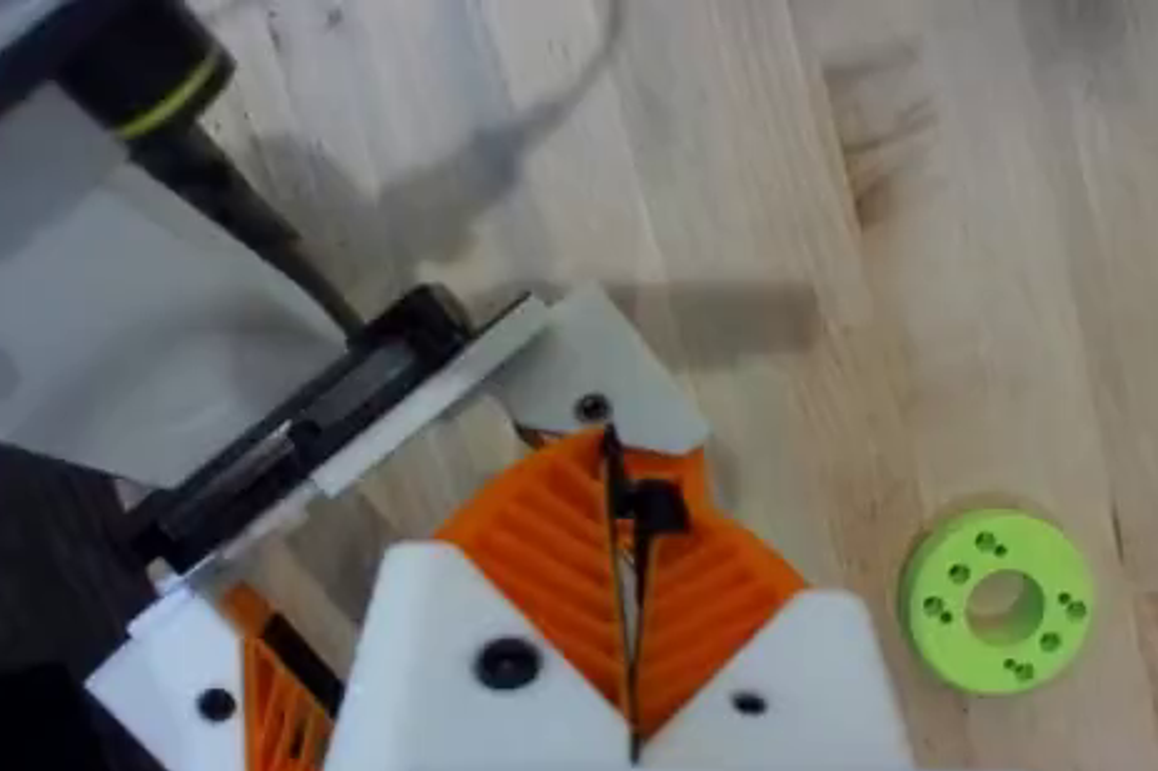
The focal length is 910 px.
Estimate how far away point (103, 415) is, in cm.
19.2
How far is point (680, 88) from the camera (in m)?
0.402
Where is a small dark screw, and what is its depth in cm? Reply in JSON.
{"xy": [507, 659], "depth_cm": 14.3}
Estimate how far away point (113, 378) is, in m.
0.187
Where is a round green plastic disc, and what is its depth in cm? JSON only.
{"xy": [999, 647], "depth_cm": 42.6}
